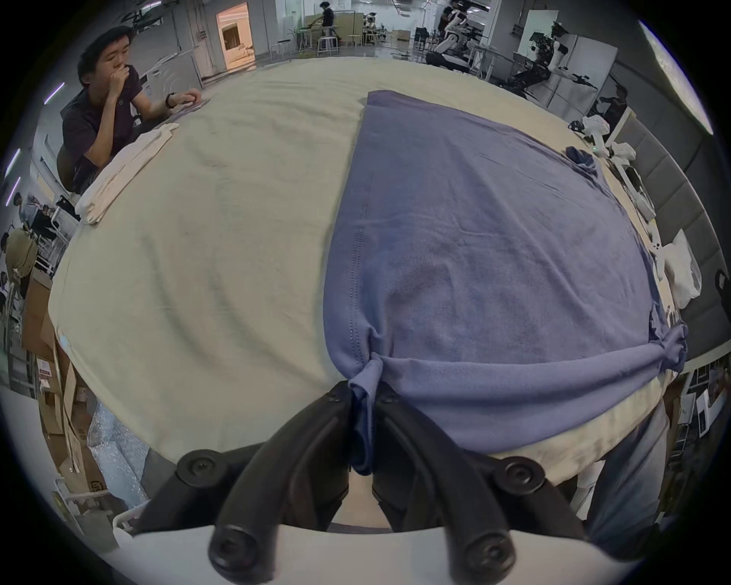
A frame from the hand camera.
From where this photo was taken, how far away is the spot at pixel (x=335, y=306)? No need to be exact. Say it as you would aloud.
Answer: thirteen centimetres
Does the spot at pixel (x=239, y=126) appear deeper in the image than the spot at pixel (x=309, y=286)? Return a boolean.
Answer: true
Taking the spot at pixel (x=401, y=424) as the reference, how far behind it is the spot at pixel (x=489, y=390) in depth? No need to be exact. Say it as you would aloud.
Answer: four centimetres
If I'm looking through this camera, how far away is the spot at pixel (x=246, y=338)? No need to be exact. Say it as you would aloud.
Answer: twelve centimetres
